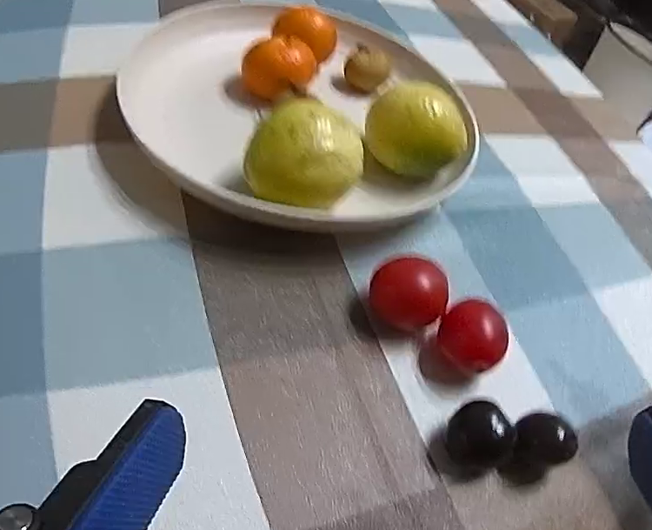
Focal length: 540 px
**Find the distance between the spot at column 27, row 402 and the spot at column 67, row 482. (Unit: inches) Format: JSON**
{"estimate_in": 4.0}

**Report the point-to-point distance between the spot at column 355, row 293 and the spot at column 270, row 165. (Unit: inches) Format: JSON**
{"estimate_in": 2.5}

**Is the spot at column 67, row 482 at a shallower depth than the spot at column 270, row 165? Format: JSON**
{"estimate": true}

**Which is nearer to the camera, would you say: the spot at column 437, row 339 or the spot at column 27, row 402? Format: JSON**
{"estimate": "spot at column 27, row 402"}

